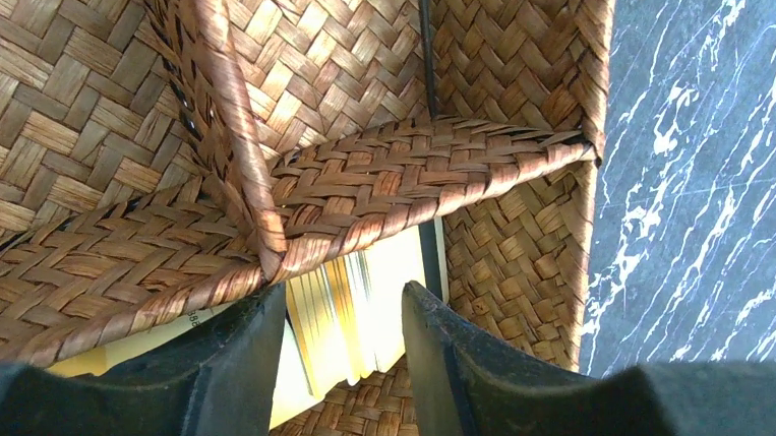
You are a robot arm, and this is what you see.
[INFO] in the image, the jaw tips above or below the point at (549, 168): below
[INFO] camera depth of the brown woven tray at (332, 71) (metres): 0.157
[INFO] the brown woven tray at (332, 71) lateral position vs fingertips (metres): 0.003 left
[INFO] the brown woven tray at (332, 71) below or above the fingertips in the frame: above
